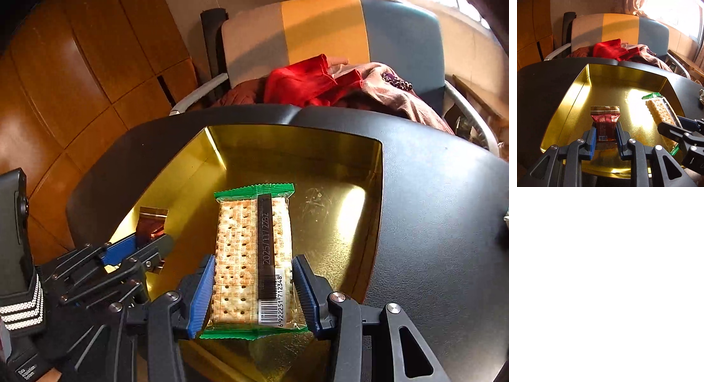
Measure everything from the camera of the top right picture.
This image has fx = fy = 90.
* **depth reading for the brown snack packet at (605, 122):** 105 millimeters
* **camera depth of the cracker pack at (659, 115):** 110 millimeters
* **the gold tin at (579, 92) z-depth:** 239 millimeters
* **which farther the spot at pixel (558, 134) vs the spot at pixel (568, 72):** the spot at pixel (568, 72)
